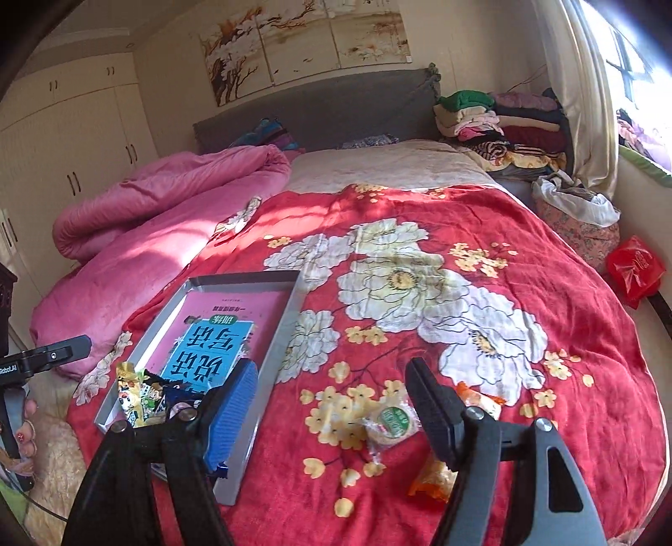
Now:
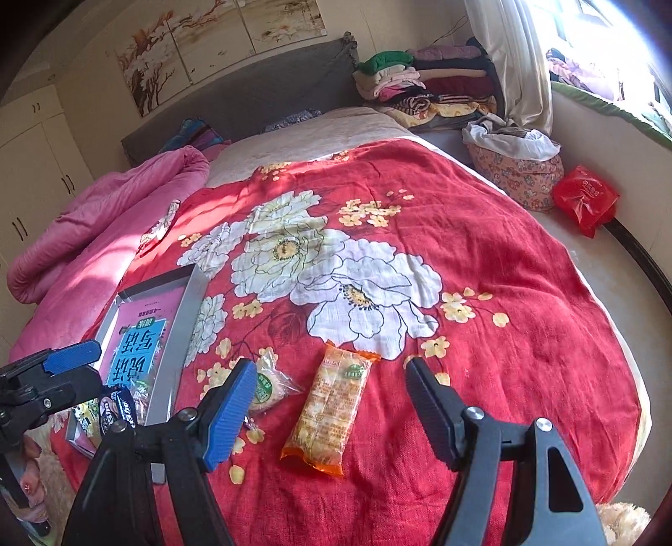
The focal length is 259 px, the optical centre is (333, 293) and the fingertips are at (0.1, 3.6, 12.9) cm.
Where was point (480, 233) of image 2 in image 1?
[578, 301]
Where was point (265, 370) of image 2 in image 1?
[402, 405]
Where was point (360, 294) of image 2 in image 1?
[486, 342]
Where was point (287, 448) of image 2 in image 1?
[422, 484]
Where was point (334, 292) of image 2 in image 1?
[464, 336]
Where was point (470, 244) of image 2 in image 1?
[569, 310]
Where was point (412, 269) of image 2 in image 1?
[527, 325]
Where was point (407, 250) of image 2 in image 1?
[522, 307]
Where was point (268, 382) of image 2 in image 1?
[405, 417]
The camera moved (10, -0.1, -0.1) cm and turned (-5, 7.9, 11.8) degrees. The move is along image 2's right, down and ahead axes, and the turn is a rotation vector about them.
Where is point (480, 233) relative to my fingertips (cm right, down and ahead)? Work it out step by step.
Same point in image 1: (578, 301)
Lens distortion: too large to triangulate
Depth by eye ≈ 24.3 cm
Right of the camera ≈ 16.0 cm
Down from the camera ≈ -6.6 cm
Offset = (right, down, depth) - fingertips = (16.0, -6.6, 24.3) - (0.1, 3.6, 12.9) = (15.9, -10.2, 11.4) cm
Is that point where the fingertips would close? no
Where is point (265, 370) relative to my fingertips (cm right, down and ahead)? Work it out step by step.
Same point in image 1: (402, 405)
Lens distortion: too large to triangulate
Depth by eye ≈ 20.0 cm
Right of the camera ≈ -5.6 cm
Down from the camera ≈ 6.3 cm
Offset = (right, down, depth) - fingertips = (-5.6, 6.3, 20.0) - (0.1, 3.6, 12.9) = (-5.7, 2.7, 7.1) cm
Is that point where the fingertips would close? no
